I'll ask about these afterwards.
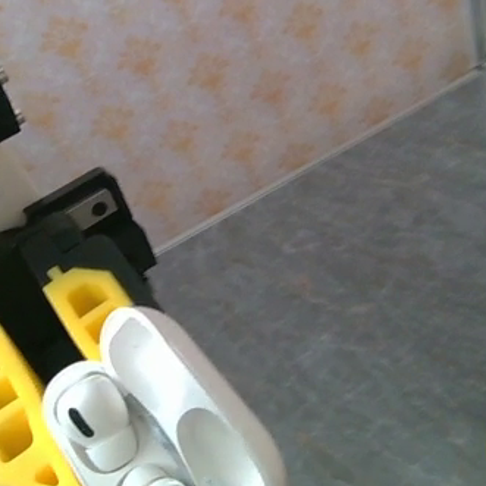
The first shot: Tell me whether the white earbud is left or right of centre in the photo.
Left.
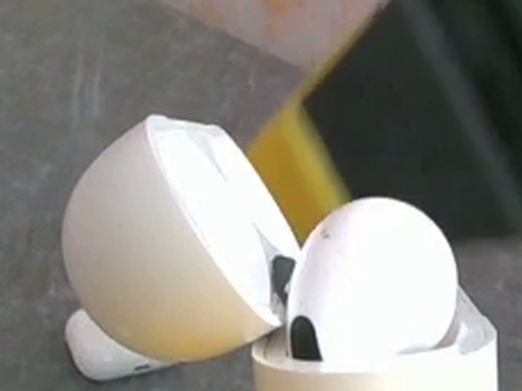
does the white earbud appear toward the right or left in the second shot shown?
Right.
